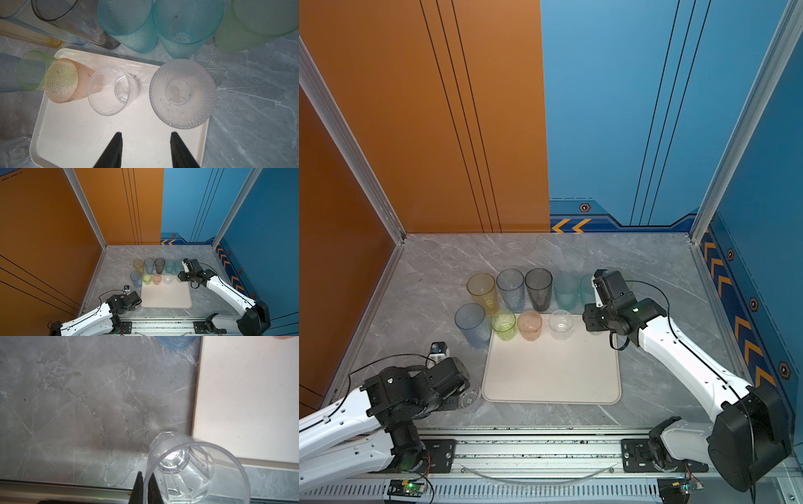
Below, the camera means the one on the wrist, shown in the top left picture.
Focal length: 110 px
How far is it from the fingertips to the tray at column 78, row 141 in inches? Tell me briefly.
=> Roughly 10.0 inches.
